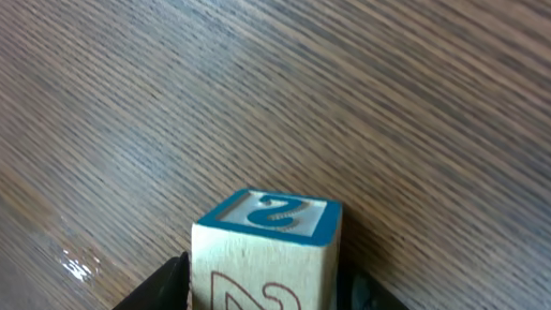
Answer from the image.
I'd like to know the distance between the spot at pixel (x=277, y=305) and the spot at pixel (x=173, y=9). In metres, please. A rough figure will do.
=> 0.08 metres.
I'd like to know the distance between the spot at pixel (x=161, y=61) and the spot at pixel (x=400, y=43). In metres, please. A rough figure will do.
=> 0.07 metres.
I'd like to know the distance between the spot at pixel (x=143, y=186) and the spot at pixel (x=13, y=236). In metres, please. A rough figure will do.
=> 0.07 metres.
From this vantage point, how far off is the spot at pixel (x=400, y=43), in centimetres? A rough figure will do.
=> 8 centimetres.
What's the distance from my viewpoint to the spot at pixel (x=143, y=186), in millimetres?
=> 112 millimetres.
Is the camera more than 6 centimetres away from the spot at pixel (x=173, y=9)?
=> Yes.
